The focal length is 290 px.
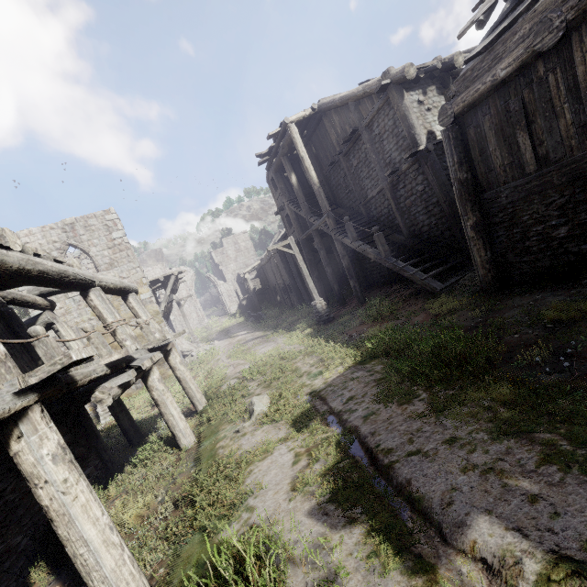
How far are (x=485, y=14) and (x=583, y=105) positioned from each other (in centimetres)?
374

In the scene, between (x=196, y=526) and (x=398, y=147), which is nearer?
(x=196, y=526)

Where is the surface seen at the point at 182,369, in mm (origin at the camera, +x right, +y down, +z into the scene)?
(-3717, 2524, 9789)

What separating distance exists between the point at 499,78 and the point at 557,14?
3.92ft

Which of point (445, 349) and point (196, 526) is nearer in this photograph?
point (196, 526)

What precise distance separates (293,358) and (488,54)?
9583mm

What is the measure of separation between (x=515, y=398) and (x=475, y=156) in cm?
645

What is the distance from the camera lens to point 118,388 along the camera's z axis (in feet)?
17.5

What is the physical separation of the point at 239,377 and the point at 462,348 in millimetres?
8177

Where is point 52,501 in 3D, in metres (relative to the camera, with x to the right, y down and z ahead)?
(-2.54, 2.19, 3.10)

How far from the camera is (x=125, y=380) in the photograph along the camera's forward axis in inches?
211

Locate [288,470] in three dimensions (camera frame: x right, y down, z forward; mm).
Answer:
(-72, 2531, 4207)

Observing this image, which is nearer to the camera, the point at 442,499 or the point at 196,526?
the point at 442,499

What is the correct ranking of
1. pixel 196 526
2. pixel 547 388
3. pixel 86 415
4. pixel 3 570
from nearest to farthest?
1. pixel 547 388
2. pixel 196 526
3. pixel 3 570
4. pixel 86 415

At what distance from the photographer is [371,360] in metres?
7.14

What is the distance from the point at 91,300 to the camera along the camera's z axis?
7.09 m

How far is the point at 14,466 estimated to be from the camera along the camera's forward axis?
5.36m

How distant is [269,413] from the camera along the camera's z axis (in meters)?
6.41

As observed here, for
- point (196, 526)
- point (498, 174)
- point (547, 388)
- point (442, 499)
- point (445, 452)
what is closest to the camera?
point (442, 499)

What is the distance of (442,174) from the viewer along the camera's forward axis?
36.6 ft

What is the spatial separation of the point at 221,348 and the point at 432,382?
17.0 metres

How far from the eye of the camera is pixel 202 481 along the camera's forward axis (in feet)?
16.2

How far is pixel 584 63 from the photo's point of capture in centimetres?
512
